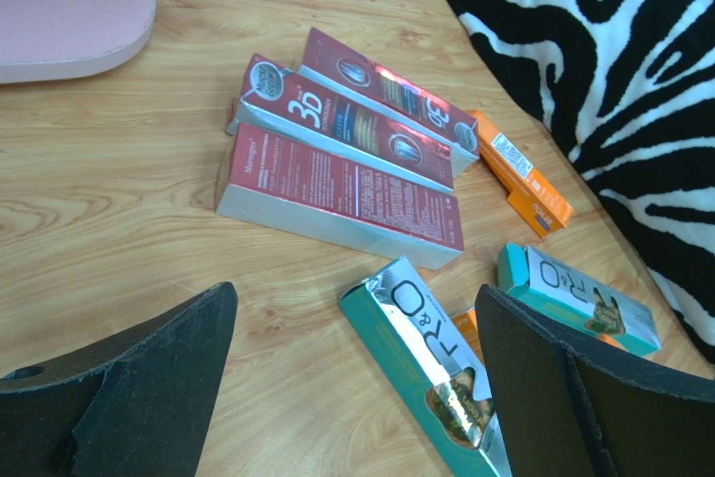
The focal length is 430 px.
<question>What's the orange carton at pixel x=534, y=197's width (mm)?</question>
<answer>40</answer>
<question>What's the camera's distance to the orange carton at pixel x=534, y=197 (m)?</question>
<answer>0.467</answer>
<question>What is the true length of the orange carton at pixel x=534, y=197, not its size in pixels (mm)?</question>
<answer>137</answer>
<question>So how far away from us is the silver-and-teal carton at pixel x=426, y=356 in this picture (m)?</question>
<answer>0.288</answer>
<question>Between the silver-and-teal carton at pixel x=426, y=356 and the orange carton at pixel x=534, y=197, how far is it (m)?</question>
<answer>0.264</answer>
